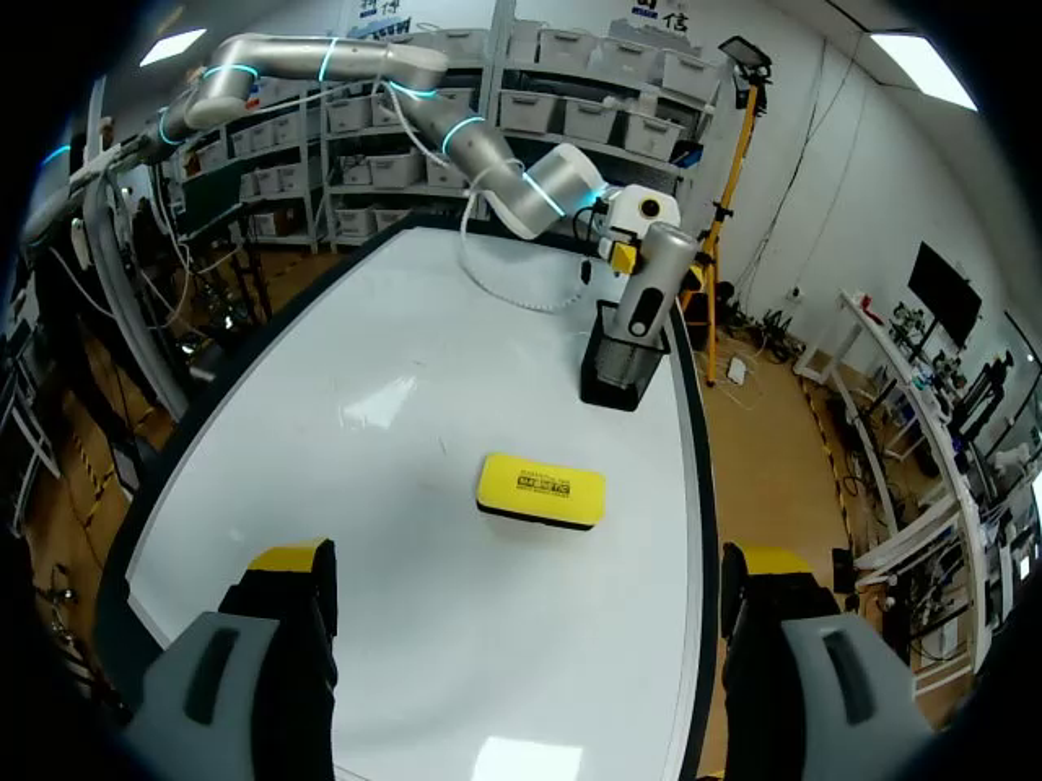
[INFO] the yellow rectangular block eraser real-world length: 4 inches
